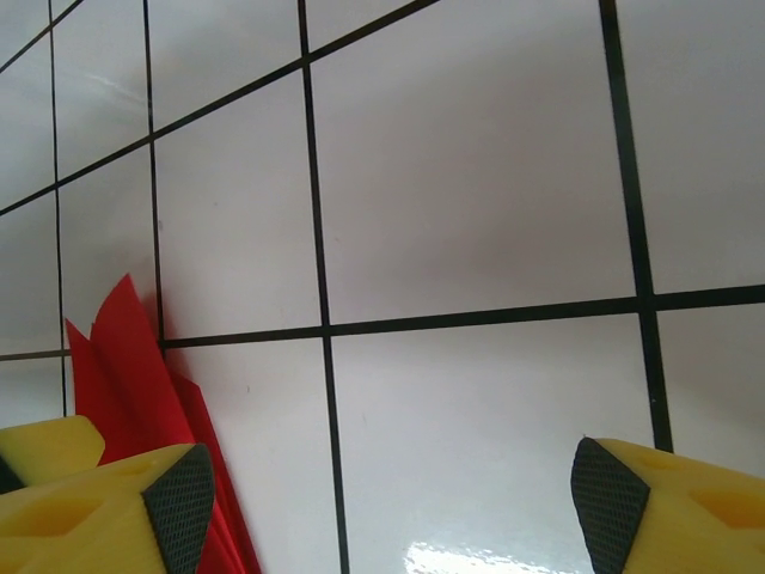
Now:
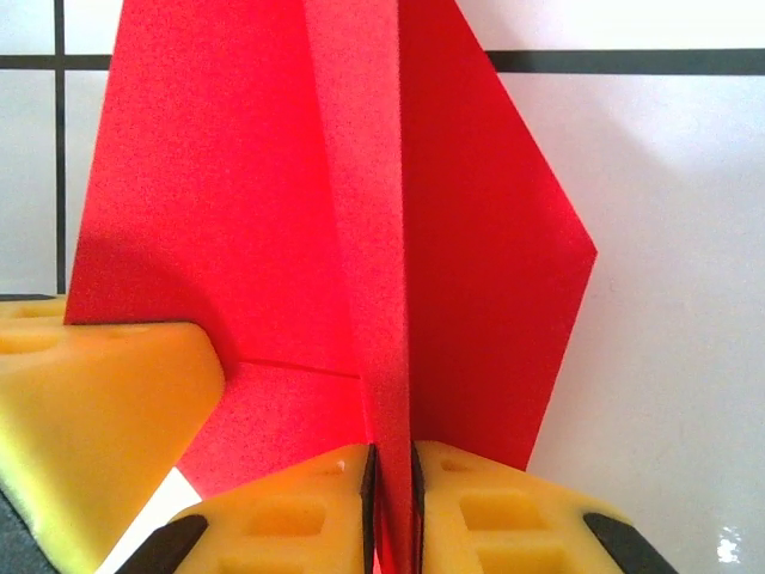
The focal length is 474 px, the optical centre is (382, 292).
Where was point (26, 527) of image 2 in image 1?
out of view
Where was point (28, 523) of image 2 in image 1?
out of view
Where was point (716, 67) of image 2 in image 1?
[480, 320]
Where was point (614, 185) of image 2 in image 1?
[451, 390]
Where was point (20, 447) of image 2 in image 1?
out of view
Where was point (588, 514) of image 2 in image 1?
on the gripper
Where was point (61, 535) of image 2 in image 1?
out of view
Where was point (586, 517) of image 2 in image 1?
on the gripper
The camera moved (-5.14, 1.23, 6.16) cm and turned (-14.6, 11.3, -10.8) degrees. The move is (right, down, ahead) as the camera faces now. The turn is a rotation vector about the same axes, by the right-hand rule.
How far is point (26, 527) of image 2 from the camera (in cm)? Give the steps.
Match in image 1: out of view, so can't triangulate
Depth: about 6.4 cm
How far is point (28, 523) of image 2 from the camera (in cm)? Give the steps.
Match in image 1: out of view, so can't triangulate
Depth: about 6.4 cm
